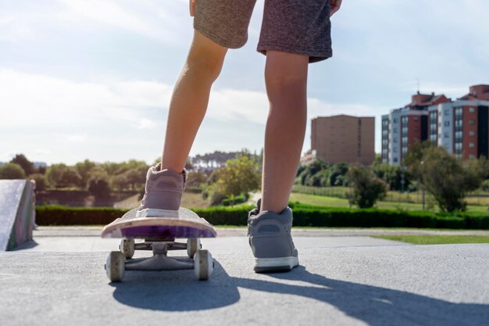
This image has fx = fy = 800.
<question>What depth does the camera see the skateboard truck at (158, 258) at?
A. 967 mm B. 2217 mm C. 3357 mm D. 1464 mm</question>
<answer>D.</answer>
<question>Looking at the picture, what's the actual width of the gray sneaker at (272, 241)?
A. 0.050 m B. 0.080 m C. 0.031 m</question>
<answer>B.</answer>
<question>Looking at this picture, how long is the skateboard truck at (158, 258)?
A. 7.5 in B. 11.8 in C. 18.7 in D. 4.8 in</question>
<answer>A.</answer>
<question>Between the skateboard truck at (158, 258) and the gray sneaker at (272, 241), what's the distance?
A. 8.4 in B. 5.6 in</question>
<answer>A.</answer>
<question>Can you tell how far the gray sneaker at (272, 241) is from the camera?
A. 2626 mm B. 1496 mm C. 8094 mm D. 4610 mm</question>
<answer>B.</answer>
